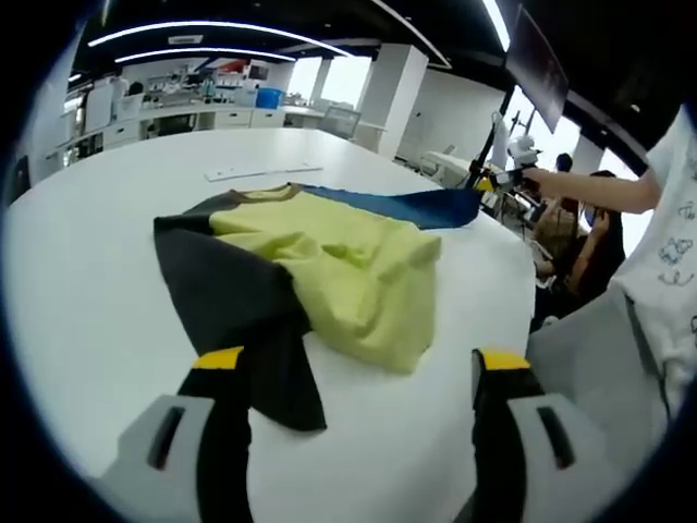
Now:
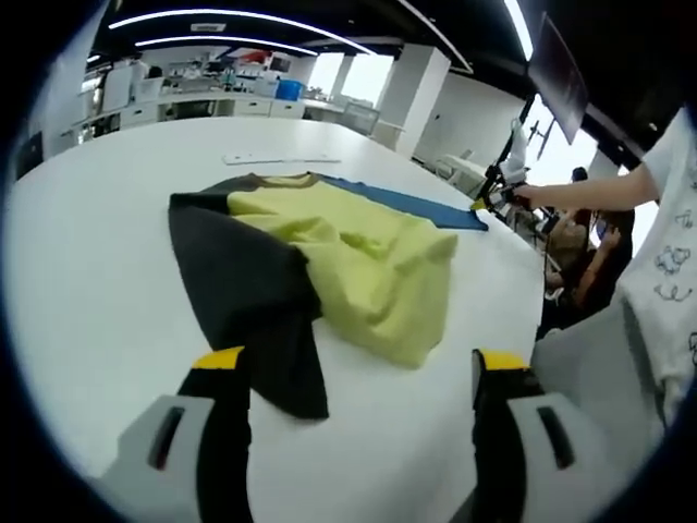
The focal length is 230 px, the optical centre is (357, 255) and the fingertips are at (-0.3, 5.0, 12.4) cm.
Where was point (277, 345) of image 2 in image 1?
[269, 361]
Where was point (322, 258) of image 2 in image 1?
[306, 275]
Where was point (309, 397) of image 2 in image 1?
[305, 409]
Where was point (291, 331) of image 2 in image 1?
[283, 345]
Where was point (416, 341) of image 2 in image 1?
[404, 348]
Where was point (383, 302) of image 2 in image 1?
[369, 314]
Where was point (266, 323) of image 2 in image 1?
[257, 339]
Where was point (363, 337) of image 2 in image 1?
[353, 348]
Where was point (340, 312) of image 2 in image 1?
[328, 325]
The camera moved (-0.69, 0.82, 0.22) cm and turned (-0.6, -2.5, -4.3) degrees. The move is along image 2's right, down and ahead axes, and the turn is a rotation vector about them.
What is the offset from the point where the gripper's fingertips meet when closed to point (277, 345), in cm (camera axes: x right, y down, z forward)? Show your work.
Match in image 1: (269, 361)
Lens distortion: too large to triangulate
Depth ≈ 15.7 cm
Right of the camera ≈ -6.1 cm
Down from the camera ≈ 6.8 cm
Offset = (right, down, depth) − fingertips = (-6.1, 6.8, 15.7) − (-0.3, 5.0, 12.4) = (-5.8, 1.8, 3.3) cm
Would the fingertips close on that exact spot? no
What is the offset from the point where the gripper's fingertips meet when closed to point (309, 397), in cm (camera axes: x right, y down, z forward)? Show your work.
Match in image 1: (305, 409)
Lens distortion: too large to triangulate
Depth ≈ 13.7 cm
Right of the camera ≈ -3.4 cm
Down from the camera ≈ 9.9 cm
Offset = (right, down, depth) − fingertips = (-3.4, 9.9, 13.7) − (-0.3, 5.0, 12.4) = (-3.1, 4.9, 1.3) cm
Would the fingertips close on that exact spot? no
